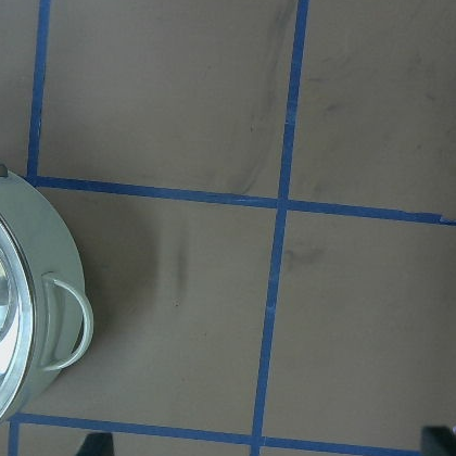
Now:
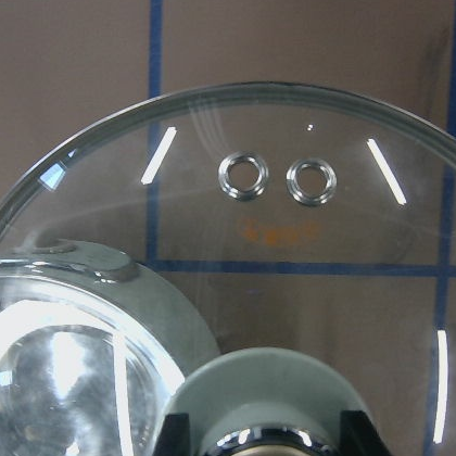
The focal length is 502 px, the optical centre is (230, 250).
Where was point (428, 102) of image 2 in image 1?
[274, 59]
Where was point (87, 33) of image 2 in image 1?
out of view
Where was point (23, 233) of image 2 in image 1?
out of view
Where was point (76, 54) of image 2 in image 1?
out of view
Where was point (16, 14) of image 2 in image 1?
out of view
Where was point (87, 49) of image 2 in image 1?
out of view
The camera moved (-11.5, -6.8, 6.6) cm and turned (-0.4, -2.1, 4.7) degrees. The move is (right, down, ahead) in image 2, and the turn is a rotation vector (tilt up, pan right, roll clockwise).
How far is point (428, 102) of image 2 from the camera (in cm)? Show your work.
In image 1: (274, 59)
Lens distortion: small
Without the rotation = (274, 59) rotated by (0.4, 2.1, -4.7) degrees = (277, 51)
Disparity in x = 277 − 428 = -151 px
Pixels from centre = 277 − 230 = 47 px
Depth = (focal length × move right − pixels from centre × move ahead) ÷ disparity = (502 × (-11.5) − 47 × 6.6) ÷ (-151) = (-5773 − 310.2) ÷ (-151) = -6083.2 ÷ (-151) = 40.3 cm
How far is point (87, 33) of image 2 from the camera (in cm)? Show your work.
In image 1: out of view, so can't triangulate
Depth by eye ≈ 41.0 cm
